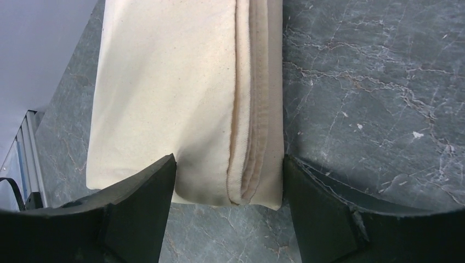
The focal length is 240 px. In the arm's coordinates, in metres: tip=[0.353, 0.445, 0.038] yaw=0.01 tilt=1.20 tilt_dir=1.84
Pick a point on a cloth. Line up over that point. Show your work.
Cloth: at (188, 97)
Spot straight below the gripper: (228, 158)
Error right in the picture: about -0.017 m
Error up in the picture: about 0.038 m
Picture right, in the arm's axes = (cos(yaw), sin(yaw)) = (cos(0.01), sin(0.01)) = (1.000, 0.010)
Picture up, in the arm's axes = (-sin(yaw), cos(yaw)) = (-0.010, 1.000)
Move = error right * picture right + error up * picture up = -0.017 * (1.000, 0.010) + 0.038 * (-0.010, 1.000) = (-0.017, 0.038) m
Target = tip + move = (0.353, 0.445) + (-0.017, 0.038) = (0.336, 0.483) m
Length of the move = sqrt((-0.017)^2 + 0.038^2) = 0.042 m
Lined up already (within 0.02 m)? 0.042 >= 0.02, so no
